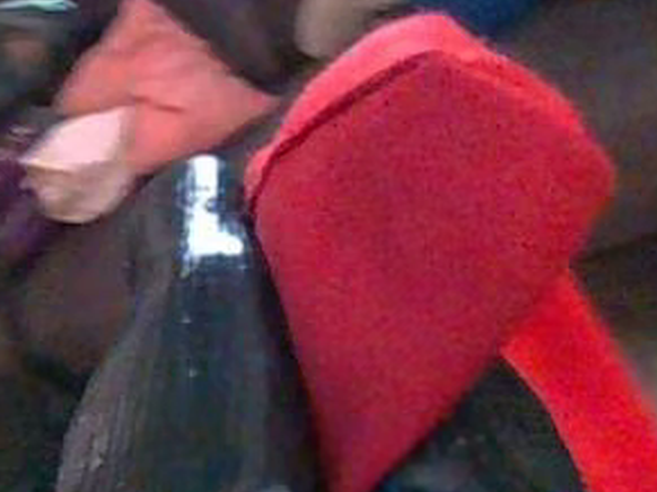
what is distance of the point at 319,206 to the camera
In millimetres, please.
66 millimetres
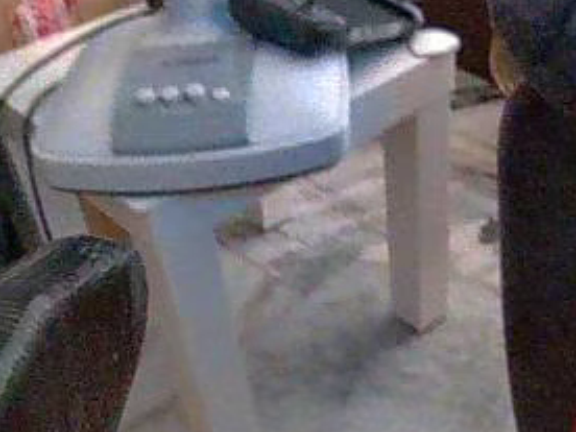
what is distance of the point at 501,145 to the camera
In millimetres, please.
494 millimetres
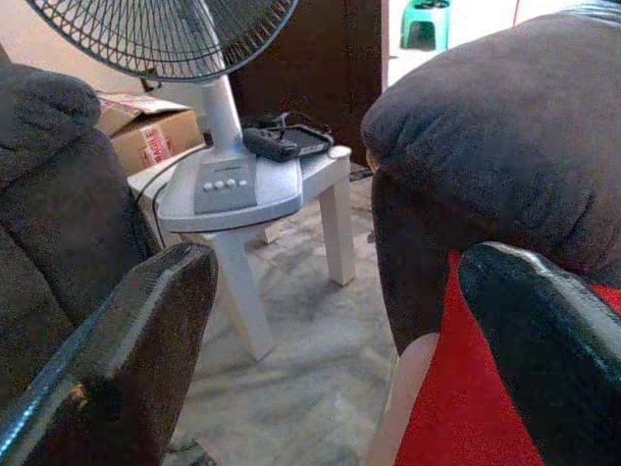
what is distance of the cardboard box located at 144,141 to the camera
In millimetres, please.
887 millimetres
